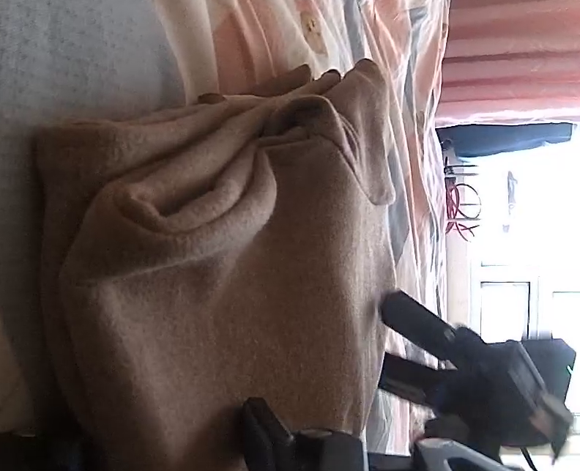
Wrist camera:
<question>Is the point at [228, 51] more distant from the camera than 0.4 m? (Y/N)</question>
<answer>N.</answer>
<question>So how far away from us is the point at [352, 17] in this picture? A rough figure will do.</question>
<answer>0.49 m.</answer>
<question>Tell me the distance from the viewpoint to the point at [28, 36]. A rough figure will do.</question>
<answer>0.09 m.</answer>
<question>If you measured from the camera, would the point at [40, 415] or the point at [533, 431] be closer?</question>
<answer>The point at [40, 415].</answer>
<question>quick q: the point at [52, 35] farther from cam than the point at [269, 258]? (Y/N)</question>
<answer>N.</answer>
